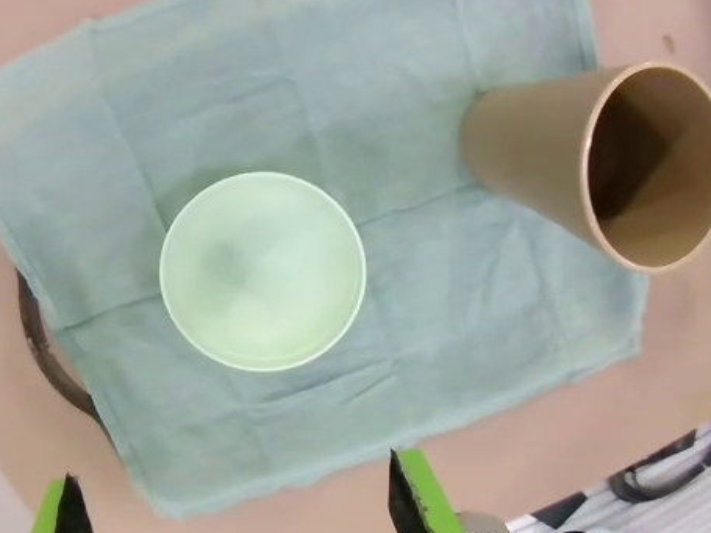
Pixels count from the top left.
Between point (246, 424) and the mint bowl at (263, 271), the distance is 11.4 centimeters.
From where the picture was taken, the mint bowl at (263, 271) is about 35.3 centimeters away.
In camera coordinates, point (246, 424) has a depth of 38.4 centimeters.
The depth of point (261, 529) is 42.7 centimeters.
The z-distance from the camera to point (641, 388) is 44.7 centimeters.
The distance from the camera to point (66, 368) is 33.5 centimeters.
The nearer to the camera, of point (300, 491) and point (99, 103), is point (99, 103).
